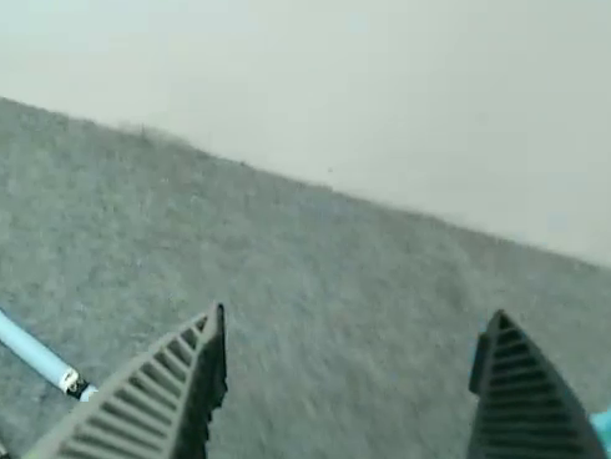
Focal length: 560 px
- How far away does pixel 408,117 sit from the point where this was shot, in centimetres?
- Maybe 50.5 centimetres.
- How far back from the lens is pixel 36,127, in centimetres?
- About 41.4 centimetres.
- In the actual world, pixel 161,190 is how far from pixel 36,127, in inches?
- Around 4.0 inches.
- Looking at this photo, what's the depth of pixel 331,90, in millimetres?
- 481 millimetres or so.
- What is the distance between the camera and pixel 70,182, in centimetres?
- About 38.8 centimetres.
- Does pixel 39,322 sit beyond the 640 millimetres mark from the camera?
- no
